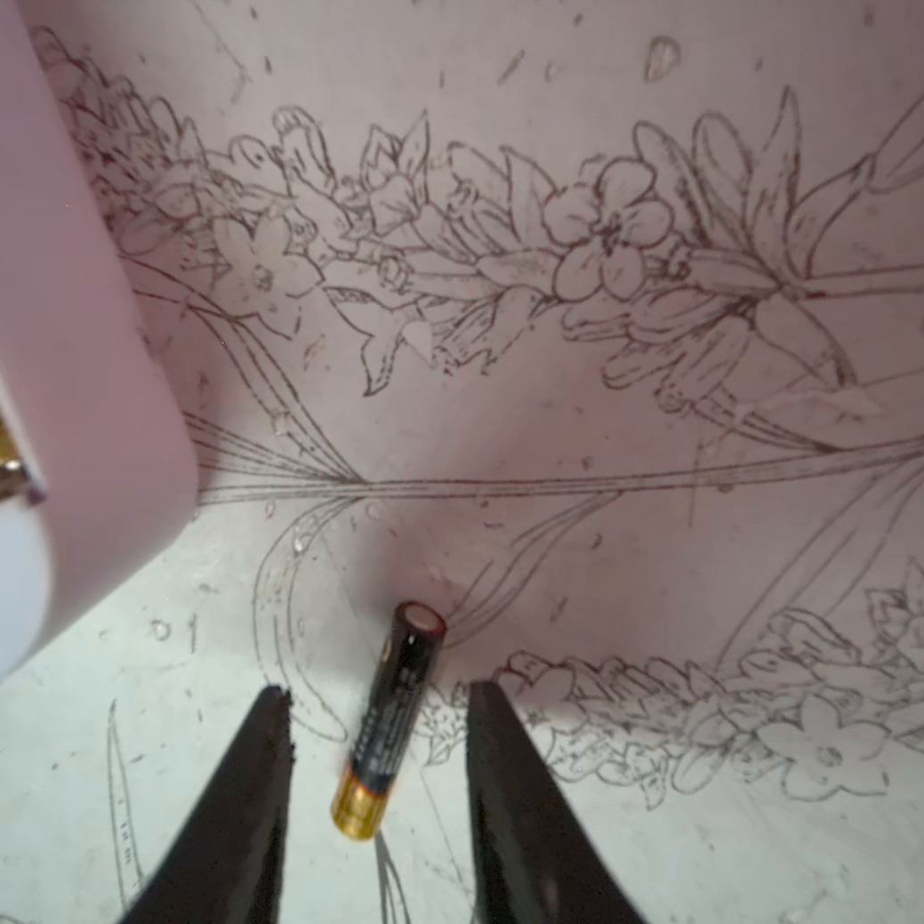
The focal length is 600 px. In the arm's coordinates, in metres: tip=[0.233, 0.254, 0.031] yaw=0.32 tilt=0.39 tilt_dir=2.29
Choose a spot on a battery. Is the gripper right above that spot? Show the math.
Battery: at (419, 625)
Spot straight below the gripper: (394, 662)
Gap right in the image ≈ 0.004 m
Gap up in the image ≈ 0.005 m
Image right, in the arm's axes = (cos(yaw), sin(yaw)) = (cos(0.32), sin(0.32)) = (0.949, 0.315)
Image up, in the arm's axes = (-sin(yaw), cos(yaw)) = (-0.315, 0.949)
Move = gap right × image right + gap up × image up = 0.004 × (0.949, 0.315) + 0.005 × (-0.315, 0.949) = (0.002, 0.006) m
Target = tip + move = (0.233, 0.254) + (0.002, 0.006) = (0.235, 0.260) m
Distance to move = √(0.002² + 0.006²) = 0.006 m
Lined up (within 0.02 m)? 0.006 < 0.02, so yes
